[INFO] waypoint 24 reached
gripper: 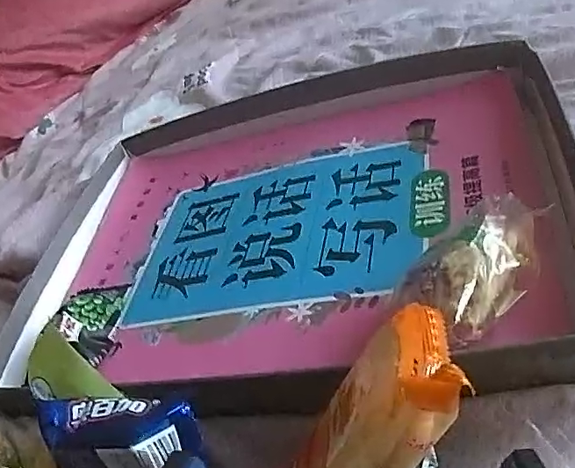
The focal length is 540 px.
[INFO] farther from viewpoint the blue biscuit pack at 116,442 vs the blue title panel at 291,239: blue title panel
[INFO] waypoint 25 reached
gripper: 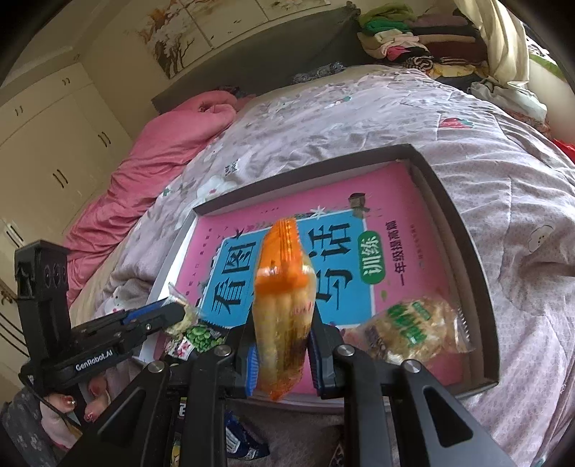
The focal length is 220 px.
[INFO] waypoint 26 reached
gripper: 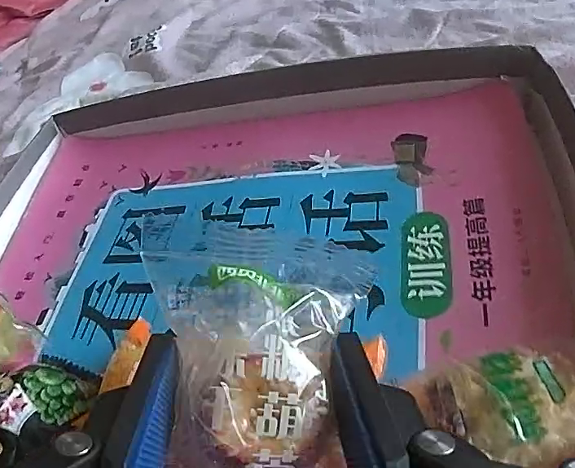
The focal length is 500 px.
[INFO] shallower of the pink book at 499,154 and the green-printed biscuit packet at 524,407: green-printed biscuit packet
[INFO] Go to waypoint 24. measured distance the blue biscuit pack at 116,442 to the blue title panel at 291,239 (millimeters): 140
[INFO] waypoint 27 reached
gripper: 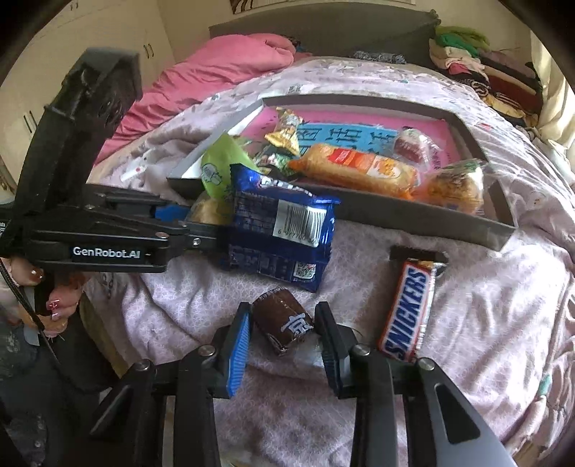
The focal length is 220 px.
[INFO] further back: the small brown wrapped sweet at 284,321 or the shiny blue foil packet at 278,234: shiny blue foil packet
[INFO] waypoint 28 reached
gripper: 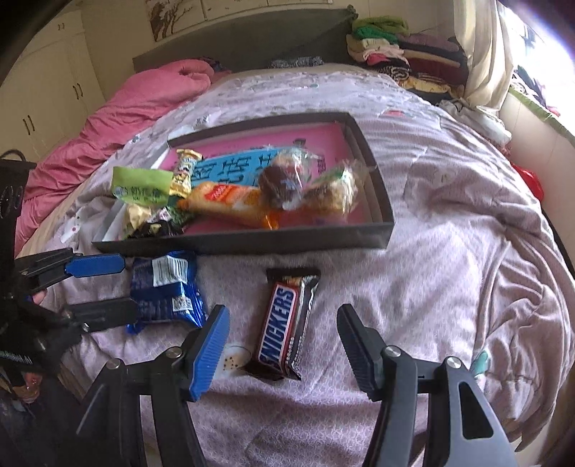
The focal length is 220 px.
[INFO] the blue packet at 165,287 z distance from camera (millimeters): 144
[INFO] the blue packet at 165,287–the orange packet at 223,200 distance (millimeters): 85
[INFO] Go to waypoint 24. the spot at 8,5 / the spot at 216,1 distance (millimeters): 353
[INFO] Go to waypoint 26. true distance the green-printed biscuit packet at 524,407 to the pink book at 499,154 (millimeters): 136
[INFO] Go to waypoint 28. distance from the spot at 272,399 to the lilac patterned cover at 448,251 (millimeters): 170
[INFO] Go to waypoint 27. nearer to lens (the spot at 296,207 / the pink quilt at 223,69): spot at 296,207
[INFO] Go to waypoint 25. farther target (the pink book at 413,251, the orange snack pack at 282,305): pink book
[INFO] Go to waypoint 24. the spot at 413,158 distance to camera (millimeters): 289
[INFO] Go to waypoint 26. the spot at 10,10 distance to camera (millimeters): 632
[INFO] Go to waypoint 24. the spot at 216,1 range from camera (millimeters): 877
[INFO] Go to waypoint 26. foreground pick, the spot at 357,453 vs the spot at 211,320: spot at 357,453
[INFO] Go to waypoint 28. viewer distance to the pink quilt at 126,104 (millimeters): 476
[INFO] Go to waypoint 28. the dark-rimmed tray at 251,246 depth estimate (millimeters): 160
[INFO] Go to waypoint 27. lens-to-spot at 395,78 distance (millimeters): 484
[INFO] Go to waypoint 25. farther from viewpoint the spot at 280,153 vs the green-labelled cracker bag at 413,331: spot at 280,153
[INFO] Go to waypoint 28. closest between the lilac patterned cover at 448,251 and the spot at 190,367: spot at 190,367
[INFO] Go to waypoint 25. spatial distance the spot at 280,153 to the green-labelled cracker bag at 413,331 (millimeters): 382
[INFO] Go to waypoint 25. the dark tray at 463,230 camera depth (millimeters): 110
